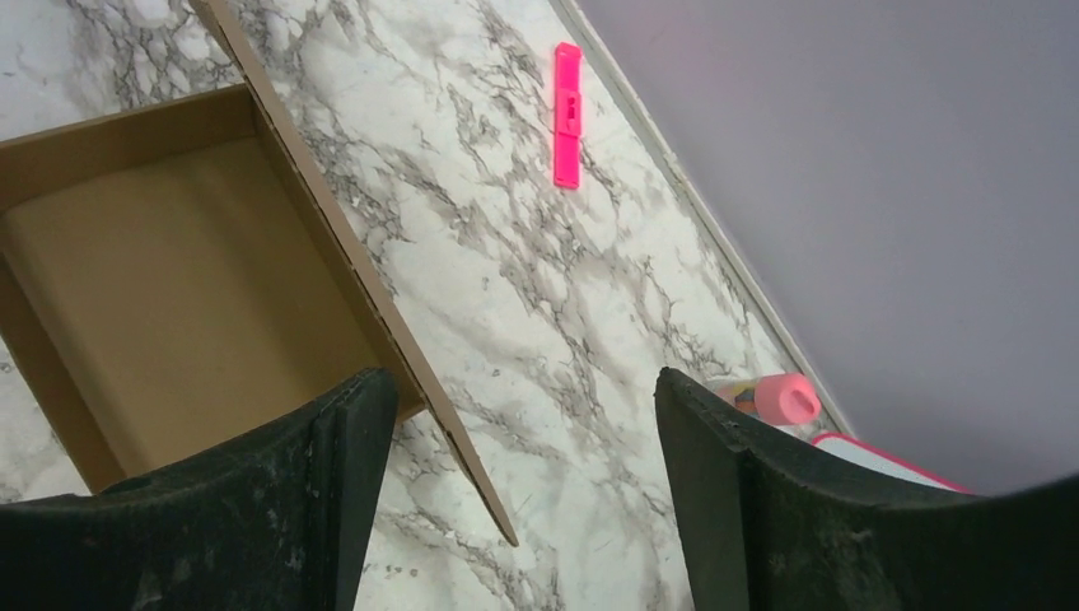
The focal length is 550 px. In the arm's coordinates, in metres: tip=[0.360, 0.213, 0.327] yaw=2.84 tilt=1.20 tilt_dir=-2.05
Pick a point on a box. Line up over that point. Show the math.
Box: pixel (196, 304)
Going straight down, the gripper lands at: (372, 439)
Gap right in the picture ≈ -0.131 m
Gap up in the picture ≈ 0.092 m
Picture right, in the arm's axes = (cos(yaw), sin(yaw)) = (cos(2.84), sin(2.84)) = (-0.955, 0.297)
Picture up, in the arm's axes = (-sin(yaw), cos(yaw)) = (-0.297, -0.955)
Move = gap right * picture right + gap up * picture up = -0.131 * (-0.955, 0.297) + 0.092 * (-0.297, -0.955) = (0.098, -0.127) m
New position = tip + move = (0.360, 0.213) + (0.098, -0.127) = (0.458, 0.086) m
Length of the move = sqrt(0.098^2 + (-0.127)^2) = 0.160 m
Already lined up (within 0.02 m)? 0.160 >= 0.02, so no
